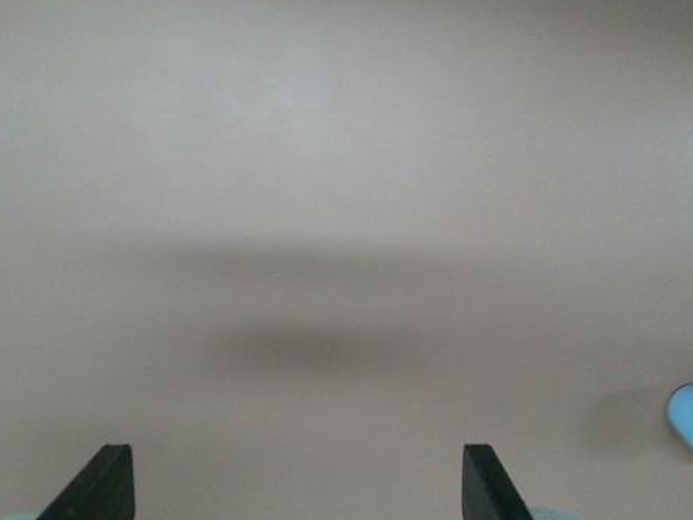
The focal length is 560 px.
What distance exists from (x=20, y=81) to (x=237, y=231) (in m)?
0.23

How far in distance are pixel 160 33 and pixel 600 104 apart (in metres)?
0.41

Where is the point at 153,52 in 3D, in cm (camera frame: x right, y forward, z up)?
(-17.0, 48.1, 18.3)

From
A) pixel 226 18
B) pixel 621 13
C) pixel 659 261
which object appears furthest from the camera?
pixel 659 261

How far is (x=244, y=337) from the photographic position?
541 mm

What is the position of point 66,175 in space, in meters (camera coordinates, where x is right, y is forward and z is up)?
(-0.252, 0.493, 0.077)

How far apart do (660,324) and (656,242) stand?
8.8cm

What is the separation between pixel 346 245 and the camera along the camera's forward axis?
21.02 inches

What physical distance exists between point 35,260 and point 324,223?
0.883ft

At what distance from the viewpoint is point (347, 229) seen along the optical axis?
53.1cm

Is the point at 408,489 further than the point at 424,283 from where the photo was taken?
Yes

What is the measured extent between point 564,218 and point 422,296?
159 mm

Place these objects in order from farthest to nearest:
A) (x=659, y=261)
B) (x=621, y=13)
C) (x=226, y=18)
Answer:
(x=659, y=261)
(x=621, y=13)
(x=226, y=18)

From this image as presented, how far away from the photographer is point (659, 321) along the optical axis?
1.920 ft

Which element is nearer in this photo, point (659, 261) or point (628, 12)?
point (628, 12)

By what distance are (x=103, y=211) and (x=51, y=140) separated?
7.6 centimetres

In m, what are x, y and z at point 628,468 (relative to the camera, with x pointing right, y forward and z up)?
(0.307, 0.616, -0.227)

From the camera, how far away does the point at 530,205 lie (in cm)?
54.5

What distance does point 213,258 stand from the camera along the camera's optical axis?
52.3 centimetres

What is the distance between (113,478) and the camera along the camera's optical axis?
13.7cm

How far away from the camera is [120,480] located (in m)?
0.14

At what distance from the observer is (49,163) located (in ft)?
1.61

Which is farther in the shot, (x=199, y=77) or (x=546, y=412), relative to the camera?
(x=546, y=412)
